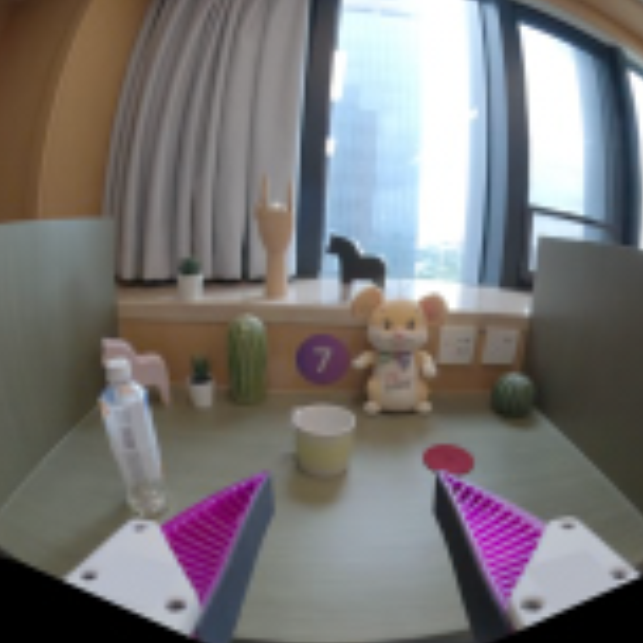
**Given the teddy bear and point <319, 200>, return the one farther from the camera.**
point <319, 200>

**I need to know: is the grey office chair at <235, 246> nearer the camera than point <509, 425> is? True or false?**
Grey office chair not found.

**Where in the image can you see the grey table?**
<348, 547>

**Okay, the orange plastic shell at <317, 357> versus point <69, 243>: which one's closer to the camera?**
No orange plastic shell visible.

**Give the pixel coordinates of a cream-coloured cup.**
<323, 442>

